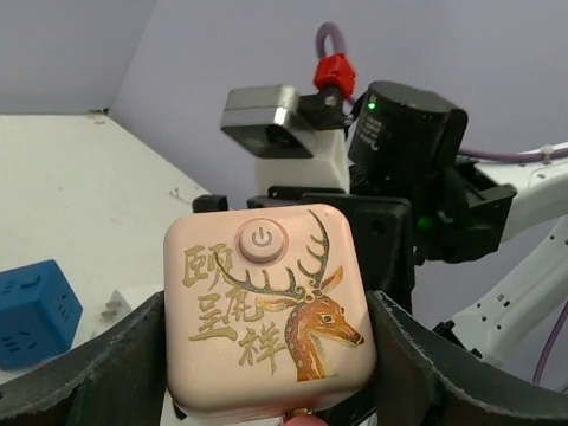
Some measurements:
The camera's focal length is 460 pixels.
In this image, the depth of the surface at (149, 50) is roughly 95 centimetres.
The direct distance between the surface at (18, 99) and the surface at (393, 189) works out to 72 centimetres.
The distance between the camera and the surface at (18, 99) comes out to 78 centimetres.
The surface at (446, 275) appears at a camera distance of 83 centimetres.
